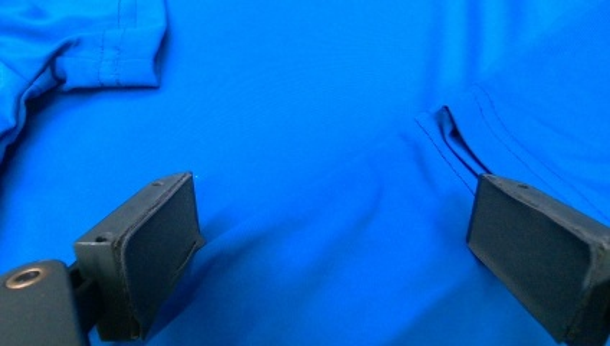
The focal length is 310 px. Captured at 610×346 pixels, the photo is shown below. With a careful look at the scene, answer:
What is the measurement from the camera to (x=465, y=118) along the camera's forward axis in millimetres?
153

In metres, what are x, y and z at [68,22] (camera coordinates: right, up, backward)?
(-0.122, 0.078, -0.160)

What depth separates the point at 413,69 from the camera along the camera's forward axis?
0.565 feet

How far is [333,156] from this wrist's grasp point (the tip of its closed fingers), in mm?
40

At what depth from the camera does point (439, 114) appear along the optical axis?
0.156 metres

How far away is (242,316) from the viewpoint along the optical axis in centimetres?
10.1

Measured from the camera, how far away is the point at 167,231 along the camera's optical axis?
0.257 feet

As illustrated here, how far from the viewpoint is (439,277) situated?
10.6 centimetres

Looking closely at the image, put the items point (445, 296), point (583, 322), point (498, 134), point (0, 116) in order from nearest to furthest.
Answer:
point (583, 322) → point (445, 296) → point (0, 116) → point (498, 134)

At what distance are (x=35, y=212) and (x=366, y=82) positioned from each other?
0.539 ft

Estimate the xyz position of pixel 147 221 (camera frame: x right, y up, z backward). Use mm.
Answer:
(-35, -11, -69)

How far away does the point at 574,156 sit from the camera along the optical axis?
5.66 inches

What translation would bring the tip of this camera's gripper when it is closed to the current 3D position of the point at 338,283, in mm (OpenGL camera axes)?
(2, -31, 4)

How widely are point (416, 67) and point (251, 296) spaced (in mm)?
145

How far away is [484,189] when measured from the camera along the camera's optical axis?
0.296ft

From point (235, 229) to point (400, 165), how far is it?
7.8 cm

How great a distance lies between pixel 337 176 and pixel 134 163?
9.3 centimetres

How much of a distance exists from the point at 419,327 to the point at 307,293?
1.46 inches

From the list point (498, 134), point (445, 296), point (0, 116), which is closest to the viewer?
point (445, 296)

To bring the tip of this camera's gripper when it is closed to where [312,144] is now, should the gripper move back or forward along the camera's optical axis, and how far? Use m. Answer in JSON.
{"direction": "forward", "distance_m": 0.040}

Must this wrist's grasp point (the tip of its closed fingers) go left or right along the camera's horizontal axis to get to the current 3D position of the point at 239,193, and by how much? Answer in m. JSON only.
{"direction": "left", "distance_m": 0.038}

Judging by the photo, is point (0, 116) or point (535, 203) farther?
point (0, 116)

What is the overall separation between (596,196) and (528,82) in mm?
68

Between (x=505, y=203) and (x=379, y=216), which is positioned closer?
(x=505, y=203)

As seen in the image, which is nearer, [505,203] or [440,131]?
[505,203]

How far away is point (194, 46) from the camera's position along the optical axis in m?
0.172

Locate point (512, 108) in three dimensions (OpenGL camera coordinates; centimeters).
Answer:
(10.7, 3.3, -16.0)
